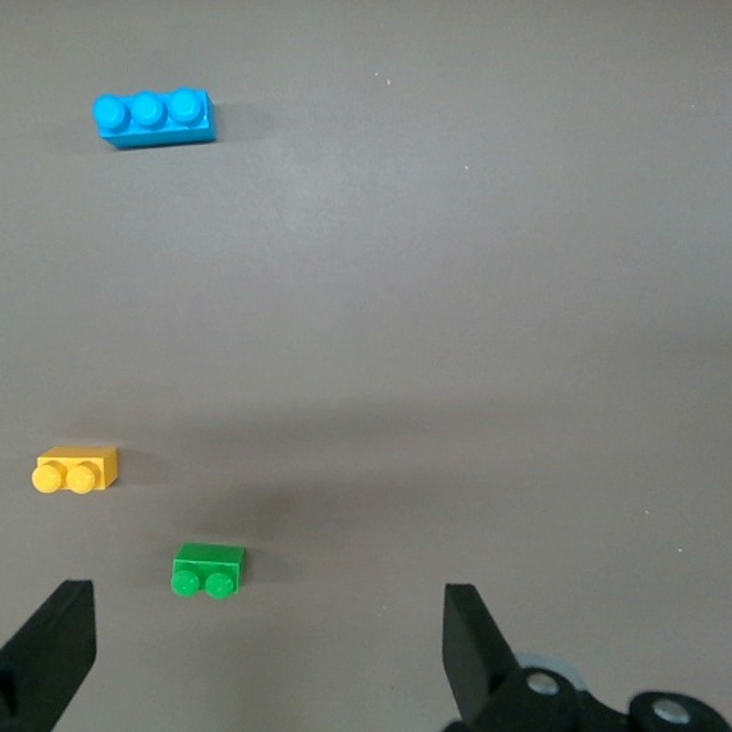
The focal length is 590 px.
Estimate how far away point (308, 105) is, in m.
0.533
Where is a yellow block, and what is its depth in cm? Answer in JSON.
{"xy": [77, 471], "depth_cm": 53.6}
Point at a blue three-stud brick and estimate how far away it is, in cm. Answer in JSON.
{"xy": [154, 116], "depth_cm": 48.9}
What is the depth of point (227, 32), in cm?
52.6
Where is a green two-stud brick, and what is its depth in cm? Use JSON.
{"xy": [211, 571], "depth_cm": 55.4}
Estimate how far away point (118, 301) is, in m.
0.561
